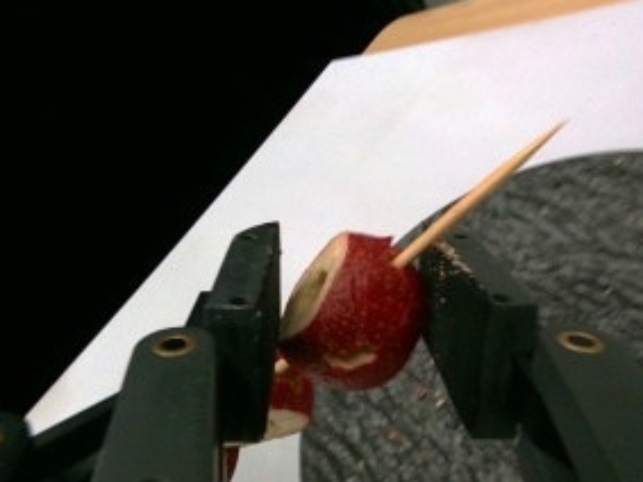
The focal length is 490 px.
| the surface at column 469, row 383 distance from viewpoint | 0.08 m |
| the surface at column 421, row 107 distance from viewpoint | 0.38 m |
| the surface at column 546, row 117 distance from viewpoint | 0.29 m |
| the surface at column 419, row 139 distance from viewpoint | 0.36 m |
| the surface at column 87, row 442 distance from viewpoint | 0.07 m |
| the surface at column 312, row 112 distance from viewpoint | 0.51 m |
